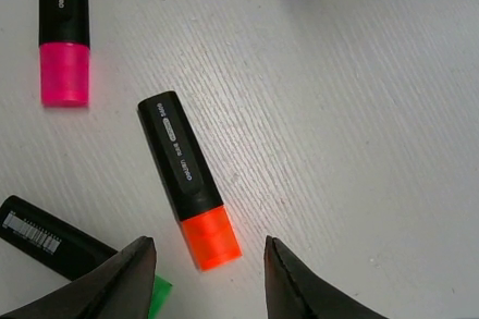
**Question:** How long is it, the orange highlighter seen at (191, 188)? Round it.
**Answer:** 10 cm

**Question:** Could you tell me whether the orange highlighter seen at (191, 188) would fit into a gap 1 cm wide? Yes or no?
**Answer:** No

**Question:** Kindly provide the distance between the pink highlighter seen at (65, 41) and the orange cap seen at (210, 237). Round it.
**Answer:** 13 cm

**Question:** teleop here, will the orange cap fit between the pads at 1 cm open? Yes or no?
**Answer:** No

